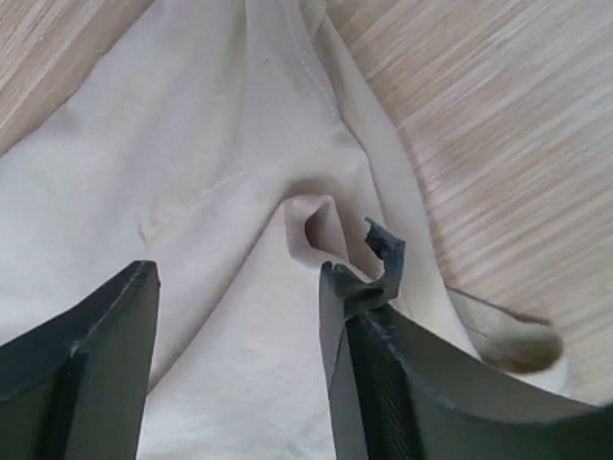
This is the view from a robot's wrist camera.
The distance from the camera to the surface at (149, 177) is 10.0 inches.
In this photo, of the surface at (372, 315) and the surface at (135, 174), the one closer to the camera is the surface at (372, 315).
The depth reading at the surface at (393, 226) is 9.6 inches.
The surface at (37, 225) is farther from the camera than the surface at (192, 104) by 1.6 inches.
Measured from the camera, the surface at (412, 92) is 8.6 inches away.
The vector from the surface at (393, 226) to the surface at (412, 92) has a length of 2.1 inches.
